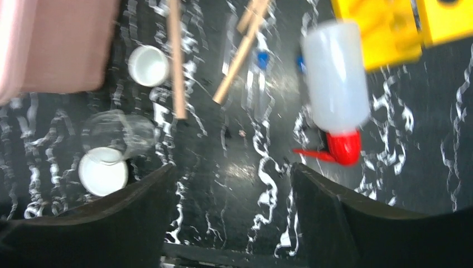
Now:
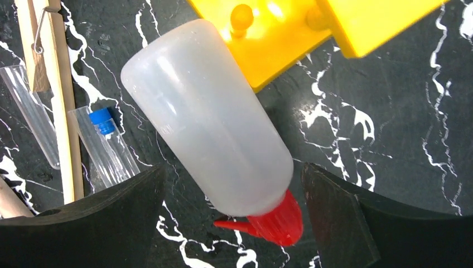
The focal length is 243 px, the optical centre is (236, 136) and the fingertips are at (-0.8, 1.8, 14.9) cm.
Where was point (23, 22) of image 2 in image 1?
out of view
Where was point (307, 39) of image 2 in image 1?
[394, 54]
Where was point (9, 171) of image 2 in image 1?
[189, 72]
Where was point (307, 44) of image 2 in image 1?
[394, 56]
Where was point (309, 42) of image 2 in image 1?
[395, 56]
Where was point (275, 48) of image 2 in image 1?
[379, 53]
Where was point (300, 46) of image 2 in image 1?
[391, 56]
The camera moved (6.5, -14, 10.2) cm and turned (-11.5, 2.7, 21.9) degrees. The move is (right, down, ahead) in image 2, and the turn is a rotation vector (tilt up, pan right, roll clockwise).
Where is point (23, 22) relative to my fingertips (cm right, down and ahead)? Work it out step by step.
Same point in image 1: out of view, so can't triangulate
Estimated depth ≈ 14.2 cm
Right of the camera ≈ -12.7 cm
Down from the camera ≈ -6.7 cm
From the fingertips = (right, down, depth) − fingertips = (-12.7, -6.7, 14.2) − (-0.8, 1.8, 14.9) = (-11.9, -8.5, -0.7) cm
Would closing now pinch that exact spot? no
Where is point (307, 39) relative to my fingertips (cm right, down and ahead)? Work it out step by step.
Same point in image 1: (394, 54)
Lens distortion: small
With the camera's turn undone = (394, 54) rotated by (11.5, -2.7, -21.9) degrees = (341, -59)
Disparity in y = -59 − 39 = -98 px
Pixels from centre = -59 − 136 = -195 px
Depth = (focal length × move down − pixels from centre × move ahead) / disparity = (243 × (-14) − (-195) × 10.2) / (-98) = (-3402 − (-1989)) / (-98) = -1413 / (-98) = 14.4 cm
Right of the camera = (x − centre x) × depth / focal length = (307 − 236) × 14.4 / 243 = 4.2 cm
Down from the camera = (y − centre y) × depth / focal length = (39 − 136) × 14.4 / 243 = -5.7 cm
From the fingertips = (right, down, depth) − fingertips = (4.2, -5.7, 14.4) − (-0.8, 1.8, 14.9) = (5.0, -7.5, -0.5) cm
Would closing now pinch that exact spot? no
